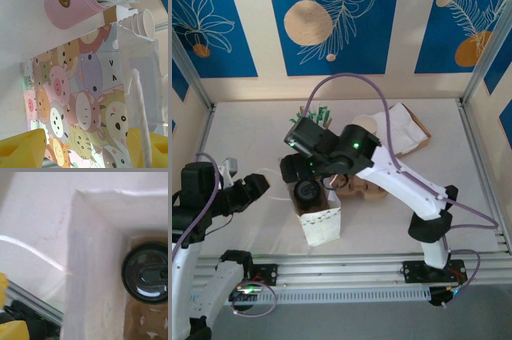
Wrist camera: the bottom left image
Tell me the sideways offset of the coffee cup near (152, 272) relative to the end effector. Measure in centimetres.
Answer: 6.1 cm to the right.
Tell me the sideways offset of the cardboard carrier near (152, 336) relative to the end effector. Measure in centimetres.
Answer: 9.0 cm to the right.
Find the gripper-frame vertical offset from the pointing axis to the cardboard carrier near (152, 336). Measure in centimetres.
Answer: 22.4 cm down.
